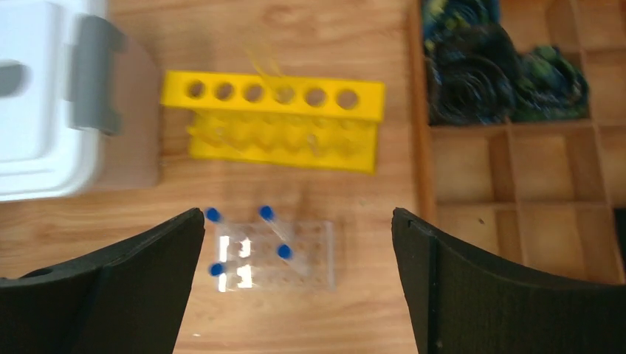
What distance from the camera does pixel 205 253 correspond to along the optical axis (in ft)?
1.29

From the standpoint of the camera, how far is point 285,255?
0.30 meters

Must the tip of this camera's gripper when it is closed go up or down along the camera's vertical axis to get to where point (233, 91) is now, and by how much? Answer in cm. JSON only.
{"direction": "up", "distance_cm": 10.9}

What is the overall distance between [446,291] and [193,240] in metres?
0.10

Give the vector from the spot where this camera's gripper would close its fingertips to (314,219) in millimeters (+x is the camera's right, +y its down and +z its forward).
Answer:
(12, 34, 236)

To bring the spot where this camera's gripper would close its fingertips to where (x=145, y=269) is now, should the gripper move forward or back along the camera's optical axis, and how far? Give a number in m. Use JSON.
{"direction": "back", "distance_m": 0.054}

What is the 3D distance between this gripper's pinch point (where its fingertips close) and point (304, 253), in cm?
23.9

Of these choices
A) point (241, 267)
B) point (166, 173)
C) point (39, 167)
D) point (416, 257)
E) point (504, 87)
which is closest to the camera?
point (416, 257)

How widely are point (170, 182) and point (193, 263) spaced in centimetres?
31.1

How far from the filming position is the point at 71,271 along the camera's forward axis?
0.07m

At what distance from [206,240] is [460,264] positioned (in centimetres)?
36.0

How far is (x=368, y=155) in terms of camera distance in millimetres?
377

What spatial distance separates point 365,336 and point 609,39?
44.8cm

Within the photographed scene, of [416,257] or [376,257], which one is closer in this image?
[416,257]

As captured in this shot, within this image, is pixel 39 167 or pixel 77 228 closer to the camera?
pixel 39 167

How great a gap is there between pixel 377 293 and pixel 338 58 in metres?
0.30

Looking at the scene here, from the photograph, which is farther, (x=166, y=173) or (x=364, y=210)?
(x=166, y=173)

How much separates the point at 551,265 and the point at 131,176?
1.547 feet

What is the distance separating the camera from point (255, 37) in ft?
1.43

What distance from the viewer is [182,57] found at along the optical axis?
442 mm

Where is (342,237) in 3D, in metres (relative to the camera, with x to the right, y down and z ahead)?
(0.038, 0.075, 0.378)

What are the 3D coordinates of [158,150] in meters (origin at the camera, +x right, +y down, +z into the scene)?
(-0.194, -0.032, 0.404)

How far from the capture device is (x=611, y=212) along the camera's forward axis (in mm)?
307

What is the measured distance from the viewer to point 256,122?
0.40m

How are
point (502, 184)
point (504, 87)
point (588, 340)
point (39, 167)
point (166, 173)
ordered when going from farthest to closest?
point (166, 173)
point (502, 184)
point (504, 87)
point (39, 167)
point (588, 340)

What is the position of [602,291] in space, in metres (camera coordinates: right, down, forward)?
(0.039, 0.016, 0.042)

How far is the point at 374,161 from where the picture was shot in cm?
38.0
